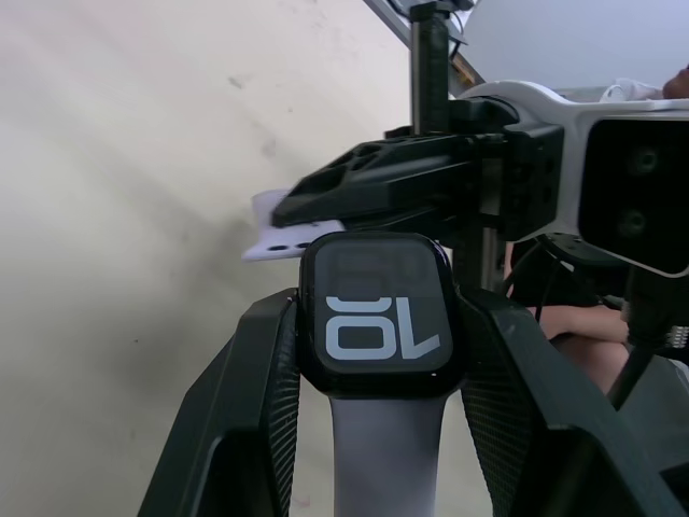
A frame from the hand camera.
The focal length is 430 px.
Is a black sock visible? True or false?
False.

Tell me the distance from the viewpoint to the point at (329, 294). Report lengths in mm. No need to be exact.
89 mm.

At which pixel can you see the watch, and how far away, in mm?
(381, 321), 85 mm

